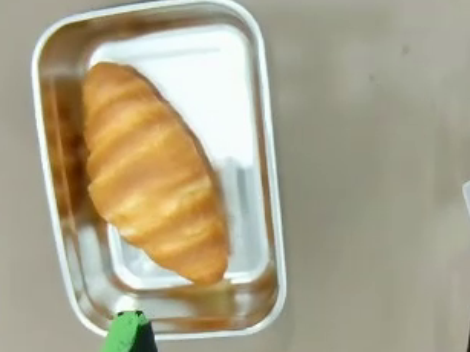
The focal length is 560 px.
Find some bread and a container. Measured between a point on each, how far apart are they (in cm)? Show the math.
Bread: pixel (153, 189), depth ≈ 29.5 cm
Container: pixel (198, 45), depth ≈ 31.9 cm
Difference across the image ≈ 8.7 cm
Depth difference = 31.9 − 29.5 = 2.4 cm
Straight-line distance = √(difference across the image² + depth difference²) = √(8.7² + 2.4²) = 9.0 cm
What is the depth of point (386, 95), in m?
0.33
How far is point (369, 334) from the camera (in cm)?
36.3
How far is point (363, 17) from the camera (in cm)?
31.9
